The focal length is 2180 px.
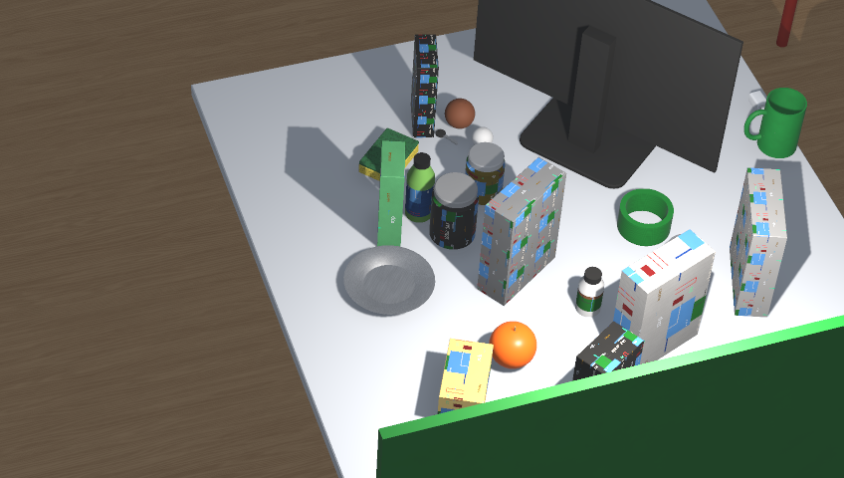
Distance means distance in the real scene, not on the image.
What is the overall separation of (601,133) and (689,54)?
0.304 metres

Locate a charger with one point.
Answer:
(757, 100)

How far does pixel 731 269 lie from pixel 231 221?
1.388m

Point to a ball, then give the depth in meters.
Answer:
(460, 114), 4.020 meters

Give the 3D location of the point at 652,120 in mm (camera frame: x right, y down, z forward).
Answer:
(414, -212, 3918)

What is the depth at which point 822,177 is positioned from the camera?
5.020 m

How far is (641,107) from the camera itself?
12.833 ft

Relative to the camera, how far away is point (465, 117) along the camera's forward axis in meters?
4.022

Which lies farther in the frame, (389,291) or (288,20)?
(288,20)

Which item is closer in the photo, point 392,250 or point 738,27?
point 392,250

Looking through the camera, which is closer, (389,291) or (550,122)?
(389,291)

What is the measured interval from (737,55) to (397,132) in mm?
665

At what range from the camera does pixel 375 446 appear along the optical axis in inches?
140.15

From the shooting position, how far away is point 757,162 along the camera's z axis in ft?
13.245

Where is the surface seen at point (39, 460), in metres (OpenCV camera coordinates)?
(-0.769, 0.445, 4.385)

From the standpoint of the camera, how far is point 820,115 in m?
5.159

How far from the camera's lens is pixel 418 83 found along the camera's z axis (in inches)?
154.96

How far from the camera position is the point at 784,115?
13.011 ft

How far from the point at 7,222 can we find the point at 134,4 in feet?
2.496
